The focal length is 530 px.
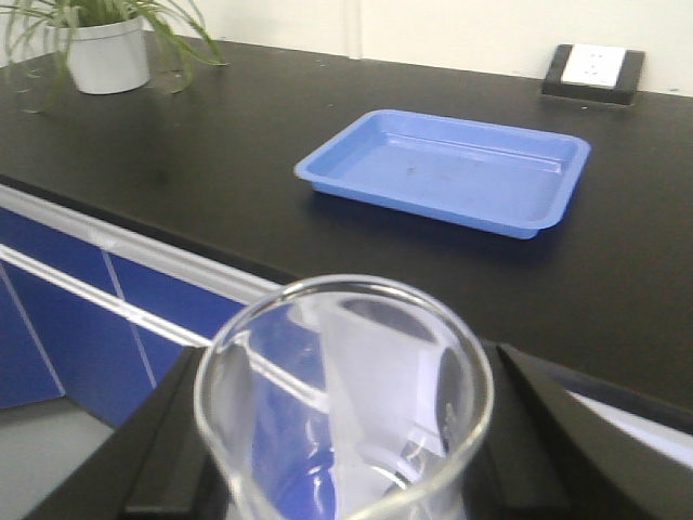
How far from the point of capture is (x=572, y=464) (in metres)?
0.078

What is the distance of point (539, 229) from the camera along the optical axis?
556 millimetres

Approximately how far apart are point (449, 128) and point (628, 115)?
0.315 metres

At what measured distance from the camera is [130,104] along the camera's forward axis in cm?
101.9

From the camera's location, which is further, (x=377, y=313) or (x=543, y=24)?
(x=543, y=24)

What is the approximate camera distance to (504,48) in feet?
3.467

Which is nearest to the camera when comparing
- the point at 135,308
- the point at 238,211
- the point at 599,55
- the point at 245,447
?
the point at 245,447

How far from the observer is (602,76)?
0.931 metres

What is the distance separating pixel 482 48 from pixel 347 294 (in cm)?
107.6

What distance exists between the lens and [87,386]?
119.9 cm

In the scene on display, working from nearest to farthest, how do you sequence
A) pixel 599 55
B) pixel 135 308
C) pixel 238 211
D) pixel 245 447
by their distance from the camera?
pixel 245 447
pixel 238 211
pixel 135 308
pixel 599 55

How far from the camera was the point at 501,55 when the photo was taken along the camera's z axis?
3.493ft

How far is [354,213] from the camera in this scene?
64.8 centimetres

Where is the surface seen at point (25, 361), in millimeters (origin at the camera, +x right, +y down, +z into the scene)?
(-729, 269, 1223)

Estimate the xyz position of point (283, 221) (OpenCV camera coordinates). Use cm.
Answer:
(-7.7, -2.6, 64.3)

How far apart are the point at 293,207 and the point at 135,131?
40.0 centimetres

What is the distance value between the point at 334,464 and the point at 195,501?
0.204ft

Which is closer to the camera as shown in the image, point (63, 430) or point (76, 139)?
point (76, 139)

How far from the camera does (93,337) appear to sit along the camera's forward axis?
3.352 ft

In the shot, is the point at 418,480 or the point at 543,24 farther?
the point at 543,24

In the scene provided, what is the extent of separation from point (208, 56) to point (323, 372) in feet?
4.135

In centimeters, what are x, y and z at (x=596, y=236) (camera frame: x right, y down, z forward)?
(27.2, -0.7, 59.0)

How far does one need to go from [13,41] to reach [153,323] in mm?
874
